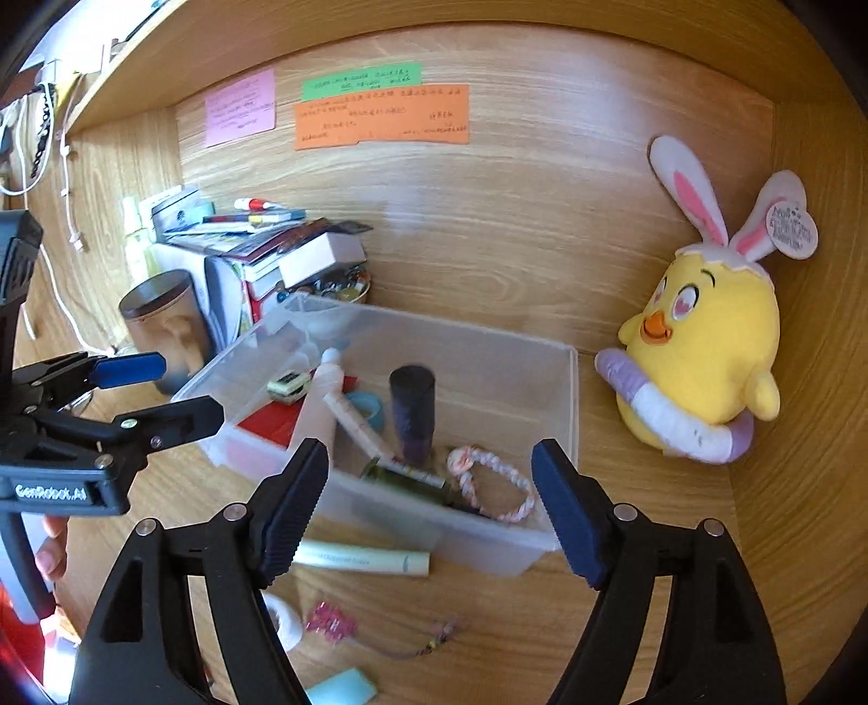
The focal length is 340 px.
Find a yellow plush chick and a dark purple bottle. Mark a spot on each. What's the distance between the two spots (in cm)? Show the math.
Yellow plush chick: at (697, 358), depth ≈ 17.5 cm
Dark purple bottle: at (411, 383), depth ≈ 18.4 cm
Difference in the image plane ≈ 19.4 cm
Depth difference = 18.4 - 17.5 = 0.9 cm
Straight-line distance = √(difference in the image plane² + depth difference²) = √(19.4² + 0.9²) = 19.4 cm
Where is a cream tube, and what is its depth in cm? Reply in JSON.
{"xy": [318, 554], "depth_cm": 17.3}
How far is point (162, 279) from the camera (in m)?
0.270
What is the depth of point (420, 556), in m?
0.176
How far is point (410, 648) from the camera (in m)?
0.138
